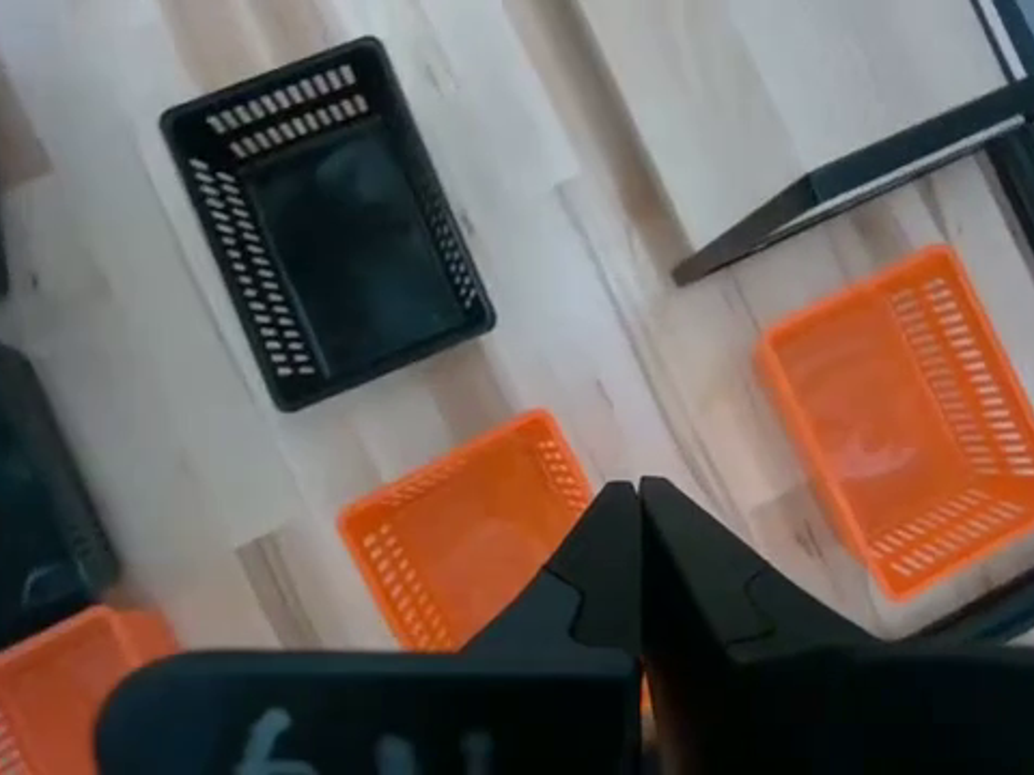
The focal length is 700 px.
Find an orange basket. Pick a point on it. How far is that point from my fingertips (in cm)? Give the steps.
Where the fingertips would meet: at (631, 513), depth: about 10.9 cm
Orange basket: at (920, 420), depth: about 40.2 cm
Forward = object depth - fingertip depth = 40.2 - 10.9 = 29.3 cm
Right of the fingertips: about 19.6 cm
Down from the fingertips: about -0.3 cm
Distance = sqrt(forward^2 + right^2 + down^2) = sqrt(29.3^2 + 19.6^2 + (-0.3)^2) = 35.3 cm
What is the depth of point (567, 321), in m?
0.39
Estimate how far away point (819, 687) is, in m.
0.04
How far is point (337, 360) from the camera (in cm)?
38.1
